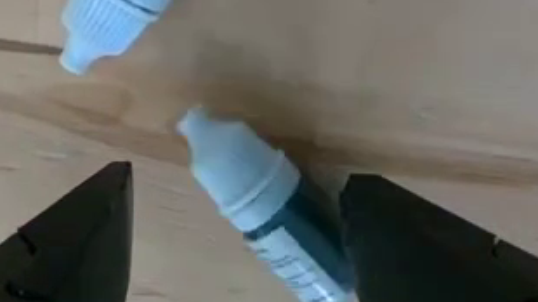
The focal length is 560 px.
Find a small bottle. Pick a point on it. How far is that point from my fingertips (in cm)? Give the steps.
Where the fingertips would meet: pixel (244, 190), depth ≈ 11.0 cm
Small bottle: pixel (259, 190), depth ≈ 11.1 cm
Ahead = object depth − fingertip depth = 11.1 − 11.0 = 0.1 cm
Right of the fingertips ≈ 0.3 cm
Down from the fingertips ≈ 0.0 cm
Straight-line distance = √(ahead² + right² + down²) = √(0.1² + 0.3² + 0.0²) = 0.3 cm
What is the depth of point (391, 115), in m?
0.12
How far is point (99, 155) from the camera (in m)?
0.13
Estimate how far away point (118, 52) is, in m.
0.11
